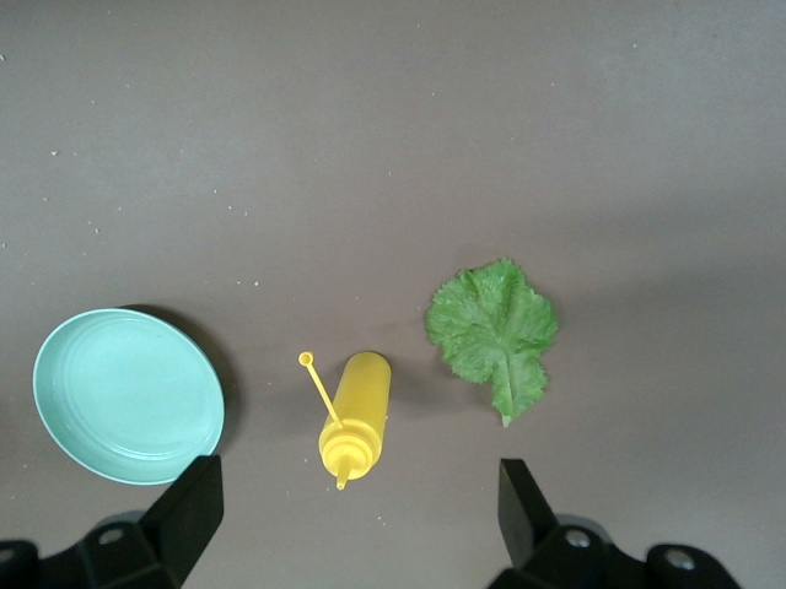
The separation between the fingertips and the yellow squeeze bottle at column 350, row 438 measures 0.18 m.
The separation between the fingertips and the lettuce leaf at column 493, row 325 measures 0.31 m.
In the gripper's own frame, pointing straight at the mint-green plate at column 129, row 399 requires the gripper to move down.
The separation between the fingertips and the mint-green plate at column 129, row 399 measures 0.44 m.
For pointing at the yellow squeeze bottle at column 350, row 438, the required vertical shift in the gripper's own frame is down.
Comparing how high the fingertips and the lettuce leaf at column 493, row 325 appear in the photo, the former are lower.
